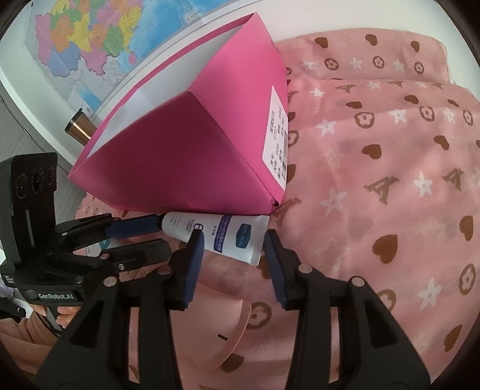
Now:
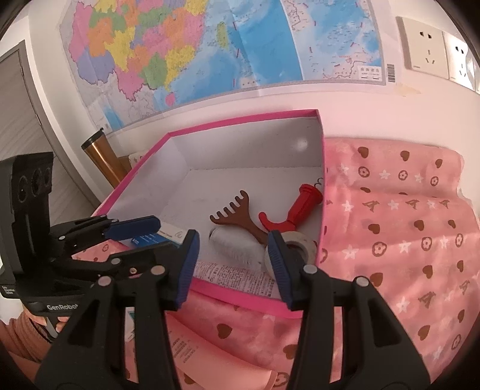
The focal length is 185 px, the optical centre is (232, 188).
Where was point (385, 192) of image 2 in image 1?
[362, 78]
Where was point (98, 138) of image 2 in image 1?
[78, 117]
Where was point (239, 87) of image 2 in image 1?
[185, 23]
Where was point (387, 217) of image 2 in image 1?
[369, 94]
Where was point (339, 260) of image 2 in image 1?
[314, 138]
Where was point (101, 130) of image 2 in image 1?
[80, 110]
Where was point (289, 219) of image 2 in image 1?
hidden
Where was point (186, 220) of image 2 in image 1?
hidden
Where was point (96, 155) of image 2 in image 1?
[79, 134]
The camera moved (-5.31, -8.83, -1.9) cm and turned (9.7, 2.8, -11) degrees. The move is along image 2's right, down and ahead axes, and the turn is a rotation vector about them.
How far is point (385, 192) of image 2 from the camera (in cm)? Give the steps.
Same point in image 1: (362, 78)
Lens distortion: too large to triangulate
Estimated depth ≈ 21.8 cm
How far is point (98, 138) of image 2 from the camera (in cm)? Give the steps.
Same point in image 1: (78, 117)
Lens distortion: too large to triangulate
Estimated depth ≈ 40.1 cm
